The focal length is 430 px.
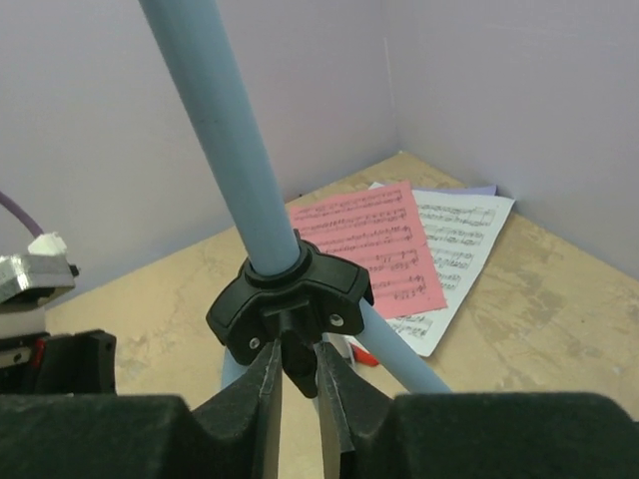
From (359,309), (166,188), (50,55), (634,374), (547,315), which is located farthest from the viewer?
(166,188)

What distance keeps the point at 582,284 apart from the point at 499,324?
4.20 inches

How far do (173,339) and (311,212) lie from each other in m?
0.30

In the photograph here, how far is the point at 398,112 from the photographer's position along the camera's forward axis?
79.5 centimetres

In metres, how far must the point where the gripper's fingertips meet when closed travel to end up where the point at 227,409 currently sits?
0.07

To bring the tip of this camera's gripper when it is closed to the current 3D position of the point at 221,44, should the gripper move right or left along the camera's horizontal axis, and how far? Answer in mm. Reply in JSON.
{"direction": "left", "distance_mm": 20}

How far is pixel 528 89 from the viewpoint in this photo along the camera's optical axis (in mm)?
511

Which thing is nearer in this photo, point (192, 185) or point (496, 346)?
point (496, 346)

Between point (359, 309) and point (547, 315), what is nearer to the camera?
point (359, 309)

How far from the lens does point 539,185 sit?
55.5cm

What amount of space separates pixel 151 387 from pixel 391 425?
0.54 m

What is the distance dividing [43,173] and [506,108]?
0.65 metres

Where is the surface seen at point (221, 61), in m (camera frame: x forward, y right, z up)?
(0.118, -0.027, 0.049)

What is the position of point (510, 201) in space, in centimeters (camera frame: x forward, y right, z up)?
(60.8, 26.4, 5.3)

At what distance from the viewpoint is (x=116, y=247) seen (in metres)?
0.72

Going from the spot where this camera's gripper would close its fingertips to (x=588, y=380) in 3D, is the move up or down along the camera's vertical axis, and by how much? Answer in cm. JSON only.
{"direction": "down", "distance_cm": 9.1}

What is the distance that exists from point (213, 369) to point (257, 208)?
0.42 metres

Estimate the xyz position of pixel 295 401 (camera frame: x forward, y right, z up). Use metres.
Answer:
(0.450, -0.026, -0.170)

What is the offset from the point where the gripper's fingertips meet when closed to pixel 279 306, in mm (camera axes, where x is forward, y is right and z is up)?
(9, -8, 14)

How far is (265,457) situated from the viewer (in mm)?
72

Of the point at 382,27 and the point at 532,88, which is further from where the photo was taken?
the point at 382,27

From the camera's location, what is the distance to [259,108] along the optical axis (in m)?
0.70

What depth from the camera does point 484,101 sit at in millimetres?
585

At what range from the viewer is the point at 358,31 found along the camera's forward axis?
2.338 feet

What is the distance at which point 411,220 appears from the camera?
0.64 meters

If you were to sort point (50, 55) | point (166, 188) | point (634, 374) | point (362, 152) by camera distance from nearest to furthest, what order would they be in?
1. point (634, 374)
2. point (50, 55)
3. point (166, 188)
4. point (362, 152)

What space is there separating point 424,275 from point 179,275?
379 mm
